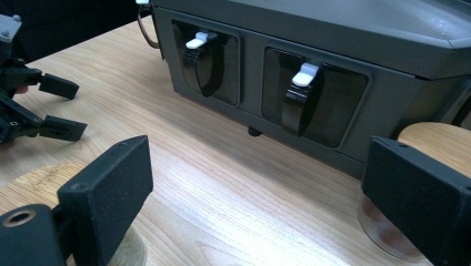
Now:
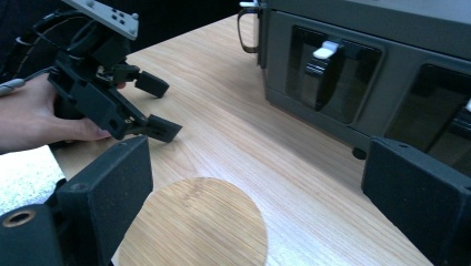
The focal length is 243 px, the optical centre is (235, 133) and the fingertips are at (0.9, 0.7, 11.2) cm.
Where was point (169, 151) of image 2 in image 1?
[75, 149]
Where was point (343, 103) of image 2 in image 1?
[228, 87]
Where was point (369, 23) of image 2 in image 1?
[224, 15]
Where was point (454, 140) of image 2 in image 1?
[291, 108]
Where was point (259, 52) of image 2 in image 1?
[160, 47]
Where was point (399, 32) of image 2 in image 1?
[245, 21]
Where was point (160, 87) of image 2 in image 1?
[69, 88]
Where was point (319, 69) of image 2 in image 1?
[194, 58]
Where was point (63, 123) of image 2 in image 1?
out of view
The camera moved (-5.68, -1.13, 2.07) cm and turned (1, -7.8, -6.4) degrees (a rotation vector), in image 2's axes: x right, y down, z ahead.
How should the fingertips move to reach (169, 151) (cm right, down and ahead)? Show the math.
Match in image 1: (75, 149)
Lens distortion: small
Corrected for the turn = (75, 149) rotated by (-1, 7.8, 6.4) degrees = (118, 137)
Disparity in x = 118 − 169 = -51 px
Pixels from centre = 118 − 235 = -117 px
Depth = (focal length × move right − pixels from centre × move ahead) ÷ disparity = (243 × (-5.68) − (-117) × 2.07) ÷ (-51) = (-1380.24 − (-242.19)) ÷ (-51) = -1138.05 ÷ (-51) = 22.3 cm
Right of the camera = (x − centre x) × depth ÷ focal length = (169 − 235) × 22.3 ÷ 243 = -6.1 cm
Down from the camera = (y − centre y) × depth ÷ focal length = (151 − 133) × 22.3 ÷ 243 = 1.7 cm
Offset = (right, down, depth) − fingertips = (-6.1, 1.7, 22.3) − (0.9, 0.7, 11.2) = (-7.0, 1.0, 11.1) cm
Would the fingertips close on that exact spot? no
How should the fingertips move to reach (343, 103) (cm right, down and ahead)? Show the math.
Match in image 1: (228, 87)
Lens distortion: small
Corrected for the turn = (228, 87) rotated by (-1, 7.8, 6.4) degrees = (266, 92)
Disparity in x = 266 − 343 = -77 px
Pixels from centre = 266 − 235 = 31 px
Depth = (focal length × move right − pixels from centre × move ahead) ÷ disparity = (243 × (-5.68) − 31 × 2.07) ÷ (-77) = (-1380.24 − 64.17) ÷ (-77) = -1444.41 ÷ (-77) = 18.8 cm
Right of the camera = (x − centre x) × depth ÷ focal length = (343 − 235) × 18.8 ÷ 243 = 8.4 cm
Down from the camera = (y − centre y) × depth ÷ focal length = (103 − 133) × 18.8 ÷ 243 = -2.3 cm
Offset = (right, down, depth) − fingertips = (8.4, -2.3, 18.8) − (0.9, 0.7, 11.2) = (7.5, -3.0, 7.6) cm
Would the fingertips close on that exact spot? no
